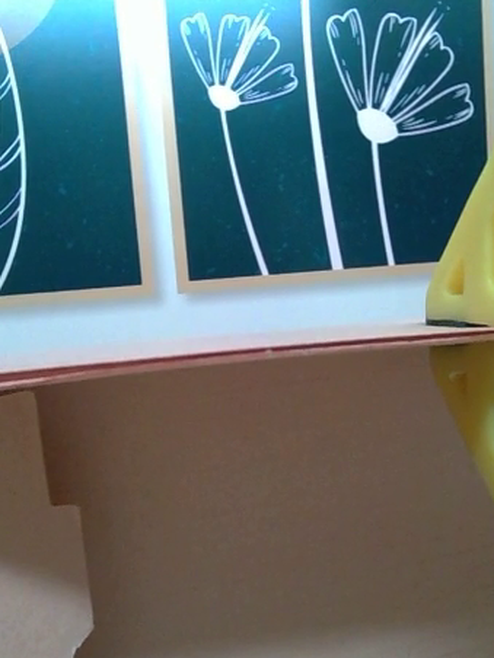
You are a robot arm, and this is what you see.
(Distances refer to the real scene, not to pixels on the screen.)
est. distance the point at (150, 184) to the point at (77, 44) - 135 mm
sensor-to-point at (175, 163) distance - 531 mm
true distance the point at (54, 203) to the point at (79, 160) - 44 mm
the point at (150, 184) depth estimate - 528 mm
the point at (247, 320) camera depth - 547 mm
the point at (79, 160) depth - 517 mm
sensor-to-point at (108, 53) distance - 516 mm
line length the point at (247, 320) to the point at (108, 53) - 269 mm
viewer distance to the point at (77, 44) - 511 mm
